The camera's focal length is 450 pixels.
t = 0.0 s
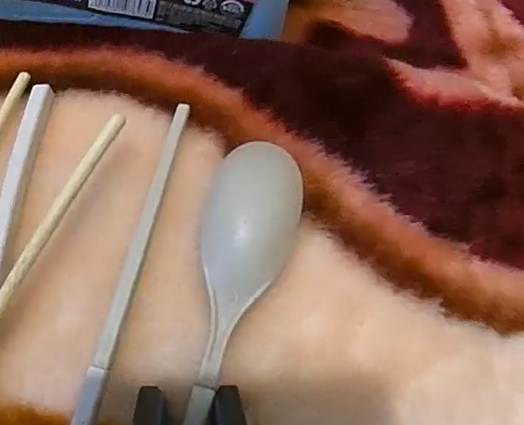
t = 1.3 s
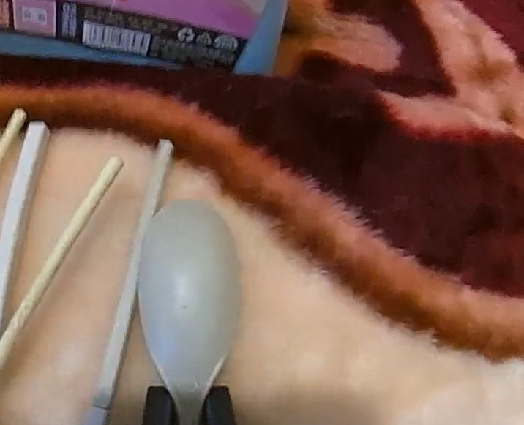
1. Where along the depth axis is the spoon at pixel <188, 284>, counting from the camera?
119mm.
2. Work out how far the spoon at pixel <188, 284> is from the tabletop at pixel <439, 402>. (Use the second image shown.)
89mm.
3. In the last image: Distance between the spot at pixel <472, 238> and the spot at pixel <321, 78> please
95mm.
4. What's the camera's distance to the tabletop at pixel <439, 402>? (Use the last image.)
129mm.
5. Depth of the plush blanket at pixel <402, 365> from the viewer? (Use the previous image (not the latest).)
126mm.
